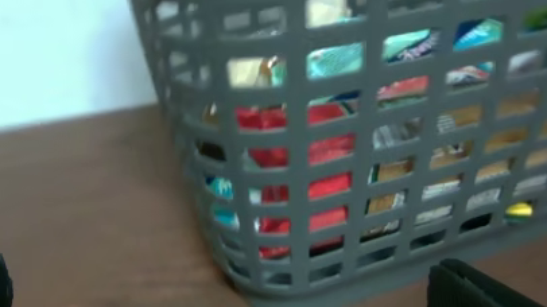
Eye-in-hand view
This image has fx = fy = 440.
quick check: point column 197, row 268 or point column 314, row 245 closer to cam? point column 314, row 245
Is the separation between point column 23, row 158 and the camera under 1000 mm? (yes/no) yes
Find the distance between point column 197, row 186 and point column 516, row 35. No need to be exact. 177 mm
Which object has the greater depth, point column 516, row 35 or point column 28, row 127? point column 28, row 127
